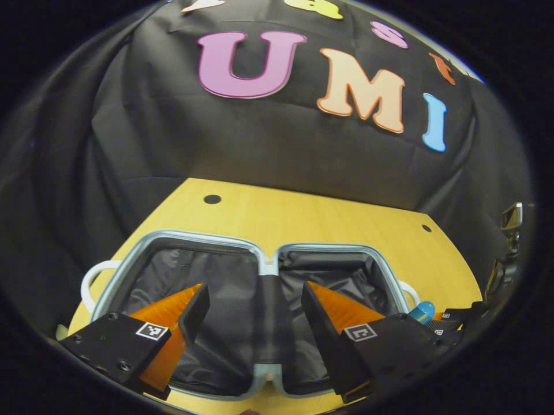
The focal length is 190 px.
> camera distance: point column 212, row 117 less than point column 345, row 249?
no
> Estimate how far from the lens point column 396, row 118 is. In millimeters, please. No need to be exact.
486 millimeters
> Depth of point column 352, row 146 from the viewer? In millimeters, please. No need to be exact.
564 millimeters
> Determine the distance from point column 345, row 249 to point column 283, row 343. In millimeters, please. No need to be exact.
226 millimeters
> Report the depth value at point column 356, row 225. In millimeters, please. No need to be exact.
551 millimeters
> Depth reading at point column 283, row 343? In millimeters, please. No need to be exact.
165 millimeters
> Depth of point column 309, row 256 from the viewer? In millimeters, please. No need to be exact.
325 millimeters
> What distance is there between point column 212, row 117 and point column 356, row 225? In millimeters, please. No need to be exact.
594 millimeters
